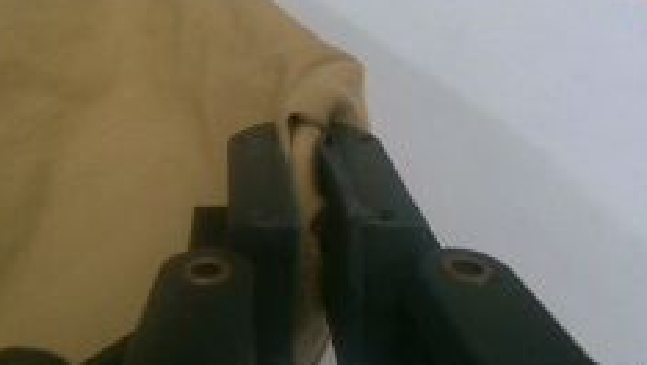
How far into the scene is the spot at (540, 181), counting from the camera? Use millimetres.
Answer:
I'd estimate 201 mm.
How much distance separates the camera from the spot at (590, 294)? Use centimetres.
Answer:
It's about 18.7 cm away.
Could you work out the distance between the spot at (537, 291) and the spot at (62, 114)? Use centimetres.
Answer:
Close to 15.0 cm.
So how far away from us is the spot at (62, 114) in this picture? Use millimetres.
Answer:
172 mm.
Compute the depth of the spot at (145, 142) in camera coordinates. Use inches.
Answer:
That's 6.8 in.
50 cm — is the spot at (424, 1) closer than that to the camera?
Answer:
yes
